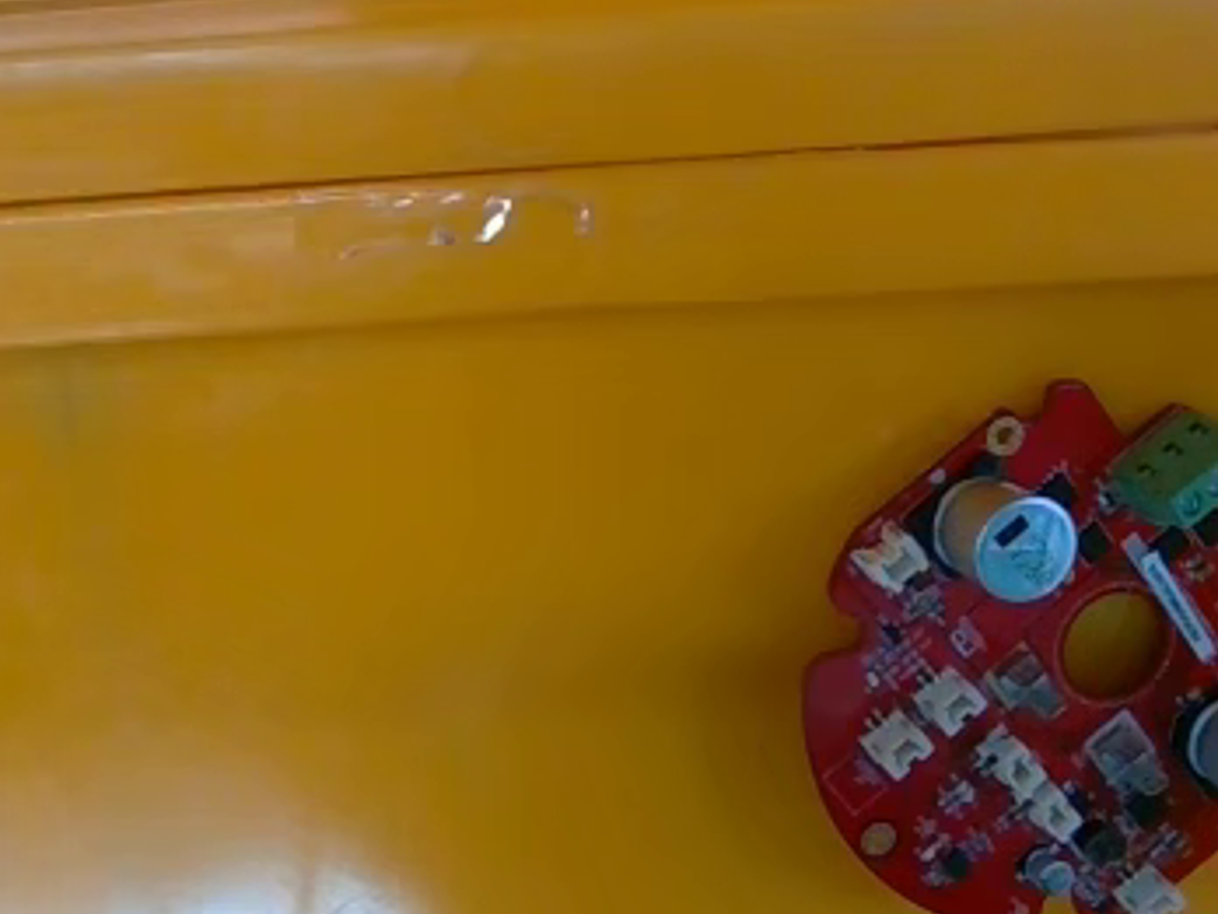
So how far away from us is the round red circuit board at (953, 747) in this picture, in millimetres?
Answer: 223
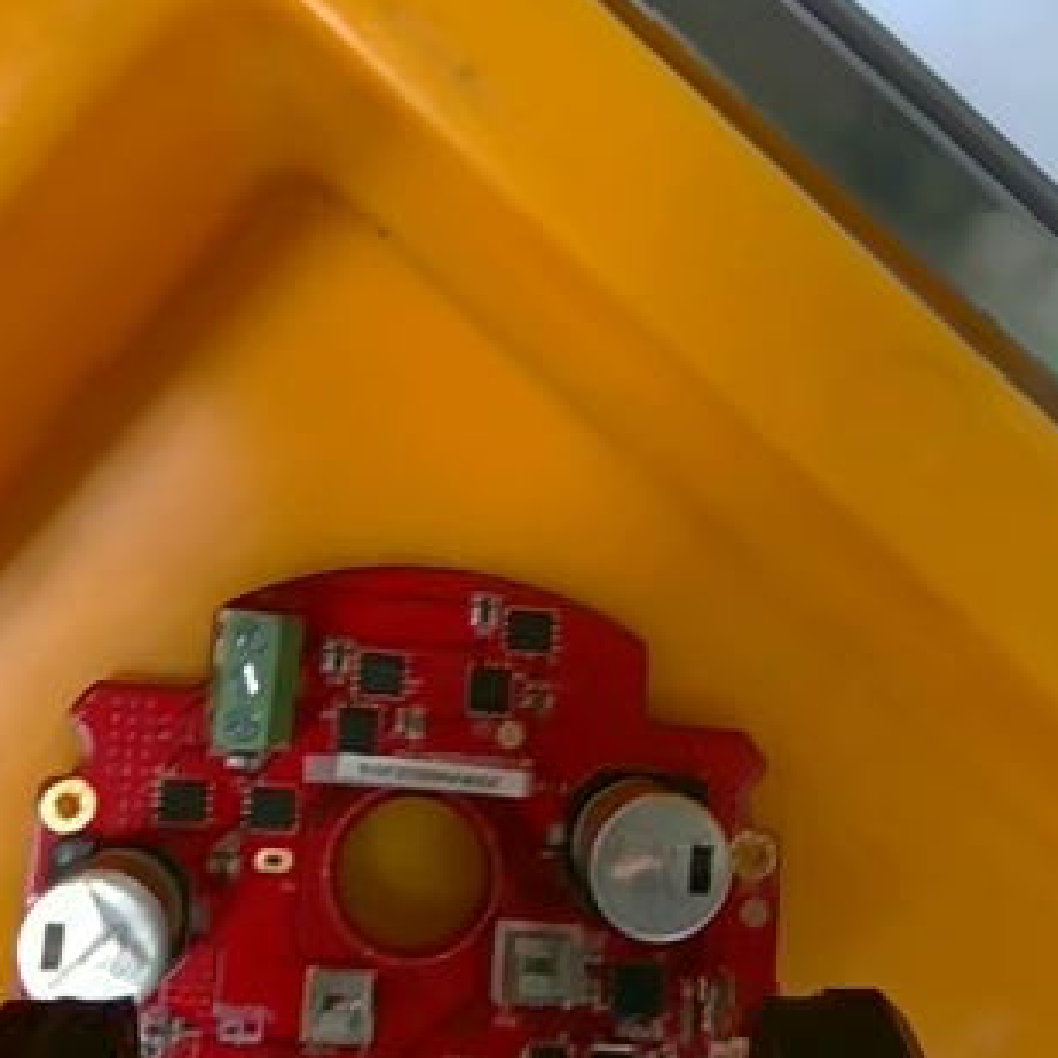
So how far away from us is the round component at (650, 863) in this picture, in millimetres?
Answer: 150
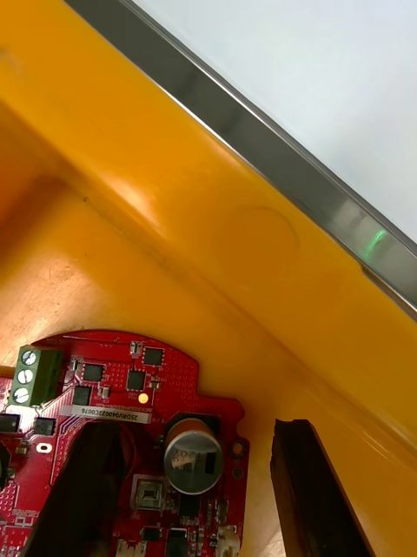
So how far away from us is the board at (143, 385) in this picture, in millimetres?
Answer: 108
